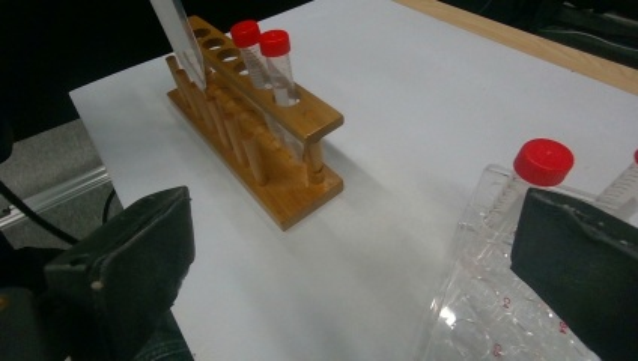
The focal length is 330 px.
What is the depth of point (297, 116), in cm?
23.5
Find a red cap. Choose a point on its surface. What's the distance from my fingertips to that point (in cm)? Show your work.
Where the fingertips would meet: pixel (344, 199), depth: about 11.2 cm
Red cap: pixel (543, 161), depth: about 14.1 cm
Ahead = object depth - fingertip depth = 14.1 - 11.2 = 2.9 cm
Right of the fingertips: about 8.9 cm
Down from the fingertips: about -1.5 cm
Straight-line distance = sqrt(ahead^2 + right^2 + down^2) = sqrt(2.9^2 + 8.9^2 + (-1.5)^2) = 9.5 cm
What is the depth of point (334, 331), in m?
0.219
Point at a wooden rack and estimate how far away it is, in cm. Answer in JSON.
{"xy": [291, 184], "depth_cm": 28.6}
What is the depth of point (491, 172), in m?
0.211
